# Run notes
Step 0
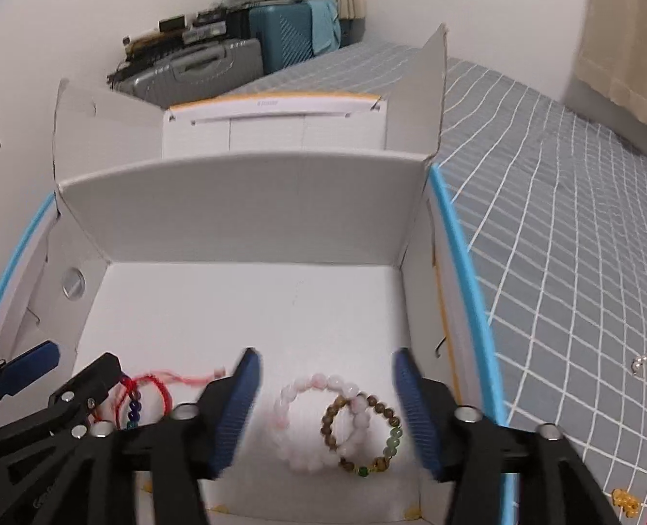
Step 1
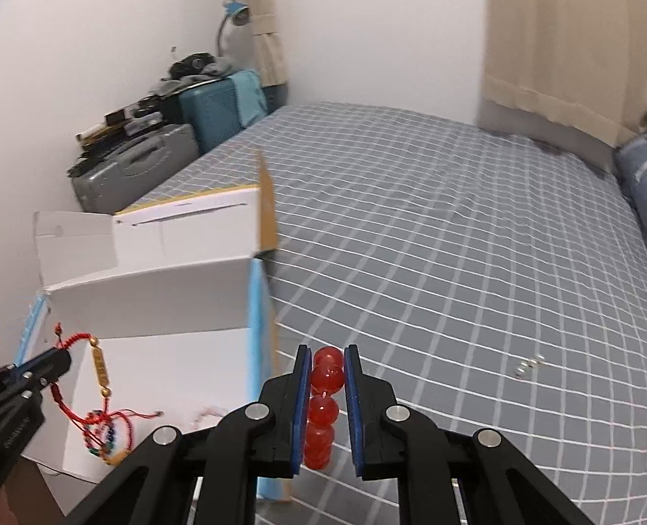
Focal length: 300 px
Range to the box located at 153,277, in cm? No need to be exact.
30 cm
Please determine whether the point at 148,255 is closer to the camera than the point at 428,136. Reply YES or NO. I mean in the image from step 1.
YES
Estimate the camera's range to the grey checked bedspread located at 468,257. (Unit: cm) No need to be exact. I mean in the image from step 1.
49 cm
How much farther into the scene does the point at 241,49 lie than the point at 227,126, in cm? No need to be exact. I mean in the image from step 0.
32 cm
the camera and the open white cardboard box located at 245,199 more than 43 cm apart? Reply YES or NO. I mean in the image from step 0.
NO
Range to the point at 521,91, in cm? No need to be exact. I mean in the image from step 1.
70 cm
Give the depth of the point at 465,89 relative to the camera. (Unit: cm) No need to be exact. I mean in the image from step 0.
70 cm
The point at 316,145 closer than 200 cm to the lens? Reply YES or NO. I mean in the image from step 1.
YES
